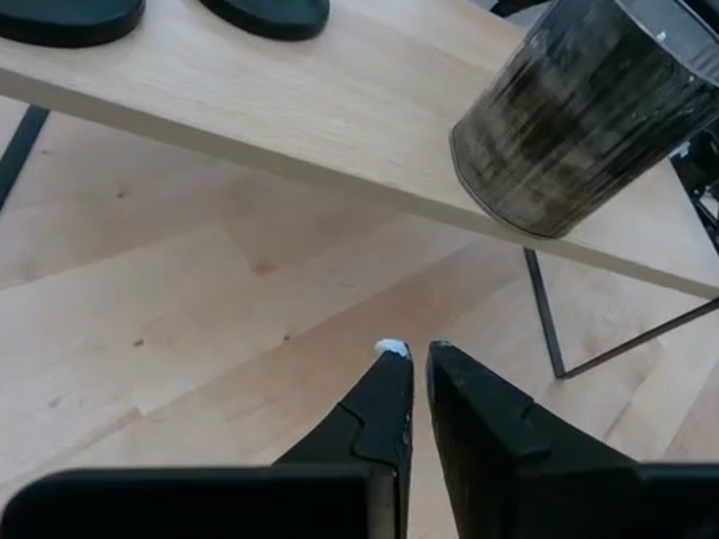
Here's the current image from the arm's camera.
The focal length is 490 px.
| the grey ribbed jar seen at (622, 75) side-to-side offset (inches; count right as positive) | 3.0 |
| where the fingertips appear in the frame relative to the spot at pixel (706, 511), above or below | above |
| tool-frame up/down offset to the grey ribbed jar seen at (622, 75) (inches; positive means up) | 2.5 |
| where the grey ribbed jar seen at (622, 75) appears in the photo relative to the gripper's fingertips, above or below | above |
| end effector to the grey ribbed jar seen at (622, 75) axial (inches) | 3.2 |
